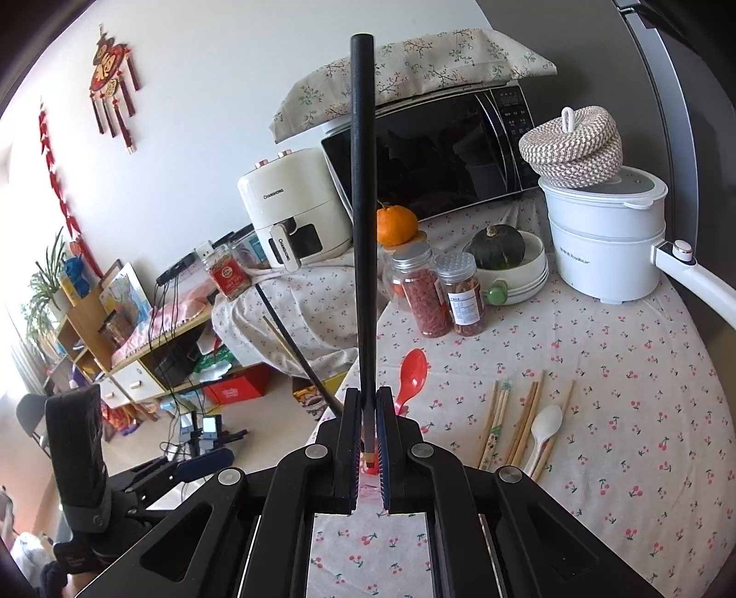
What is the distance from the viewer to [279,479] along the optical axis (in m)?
0.07

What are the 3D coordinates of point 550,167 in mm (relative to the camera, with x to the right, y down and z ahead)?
(239, -206, 277)

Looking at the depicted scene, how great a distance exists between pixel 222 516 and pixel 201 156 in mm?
1101

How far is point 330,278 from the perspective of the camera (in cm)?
64.9

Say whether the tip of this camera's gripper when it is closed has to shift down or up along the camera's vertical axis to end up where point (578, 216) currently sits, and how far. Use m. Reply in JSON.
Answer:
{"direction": "up", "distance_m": 0.184}

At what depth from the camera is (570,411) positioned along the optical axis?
0.833ft

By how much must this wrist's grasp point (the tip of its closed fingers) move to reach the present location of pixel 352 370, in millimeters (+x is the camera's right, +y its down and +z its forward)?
(-31, 41, 340)

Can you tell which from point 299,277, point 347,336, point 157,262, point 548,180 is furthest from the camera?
point 157,262

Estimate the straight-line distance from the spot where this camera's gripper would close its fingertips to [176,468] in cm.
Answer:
18.2

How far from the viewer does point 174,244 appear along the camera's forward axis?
0.91 m

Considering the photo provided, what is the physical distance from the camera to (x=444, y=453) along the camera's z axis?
0.252 ft

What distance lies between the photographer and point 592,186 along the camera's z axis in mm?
267

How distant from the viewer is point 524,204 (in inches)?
22.12

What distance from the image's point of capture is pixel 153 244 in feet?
2.98

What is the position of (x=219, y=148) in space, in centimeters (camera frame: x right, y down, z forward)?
(-51.7, -60.3, 73.7)

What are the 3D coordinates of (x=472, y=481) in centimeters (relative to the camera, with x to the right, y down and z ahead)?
(2.9, 4.5, 6.8)

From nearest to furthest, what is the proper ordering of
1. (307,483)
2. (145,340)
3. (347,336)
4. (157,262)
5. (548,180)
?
(307,483), (548,180), (347,336), (145,340), (157,262)

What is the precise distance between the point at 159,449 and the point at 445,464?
1.53 meters

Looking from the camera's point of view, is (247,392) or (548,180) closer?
(548,180)

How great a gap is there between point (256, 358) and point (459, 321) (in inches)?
23.70

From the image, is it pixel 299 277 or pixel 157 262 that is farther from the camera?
pixel 157 262

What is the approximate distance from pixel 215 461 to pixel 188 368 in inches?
35.88

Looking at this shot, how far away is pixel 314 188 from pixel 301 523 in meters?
0.67

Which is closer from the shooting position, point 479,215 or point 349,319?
point 479,215

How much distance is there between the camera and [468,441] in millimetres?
289

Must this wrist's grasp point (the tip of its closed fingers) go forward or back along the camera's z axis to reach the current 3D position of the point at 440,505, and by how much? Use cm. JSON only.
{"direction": "back", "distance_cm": 7.3}

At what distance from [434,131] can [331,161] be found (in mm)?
213
